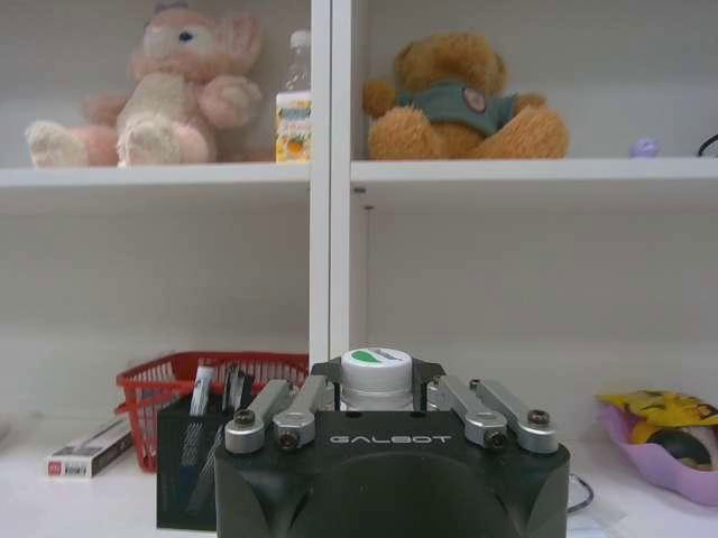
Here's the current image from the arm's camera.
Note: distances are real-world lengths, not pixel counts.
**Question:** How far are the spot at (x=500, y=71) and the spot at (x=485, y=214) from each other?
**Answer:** They're about 196 millimetres apart.

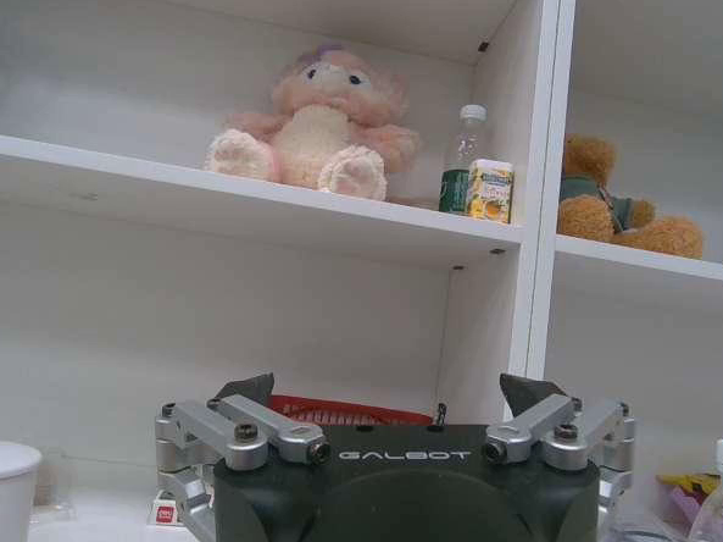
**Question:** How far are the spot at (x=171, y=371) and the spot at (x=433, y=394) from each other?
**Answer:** They're about 369 millimetres apart.

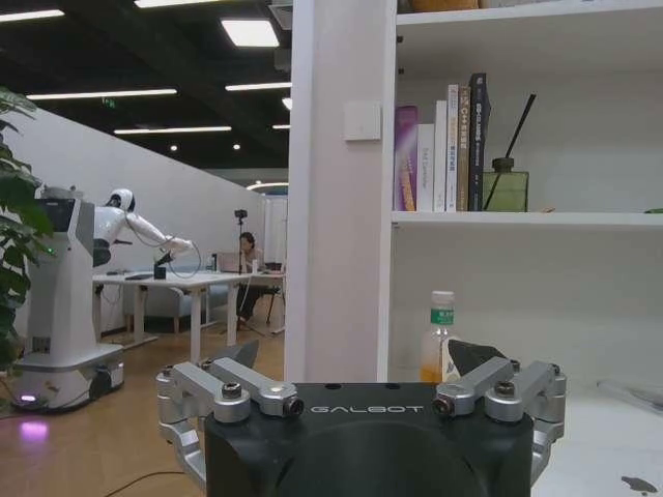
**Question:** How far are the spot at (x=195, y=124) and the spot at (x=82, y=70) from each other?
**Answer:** They're about 1864 millimetres apart.

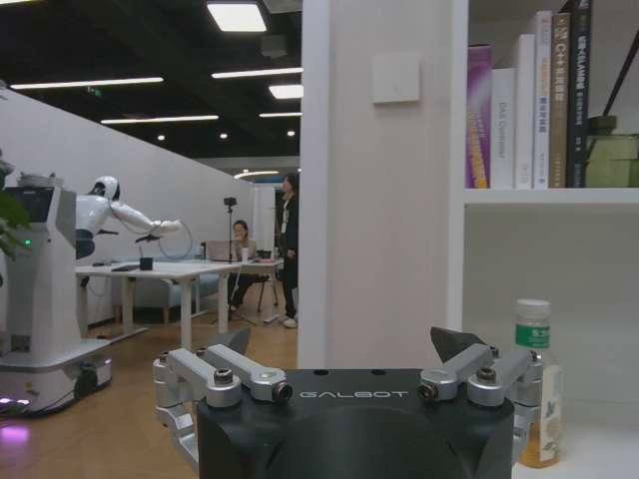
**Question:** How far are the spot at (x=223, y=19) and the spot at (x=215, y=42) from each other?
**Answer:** They're about 1332 millimetres apart.

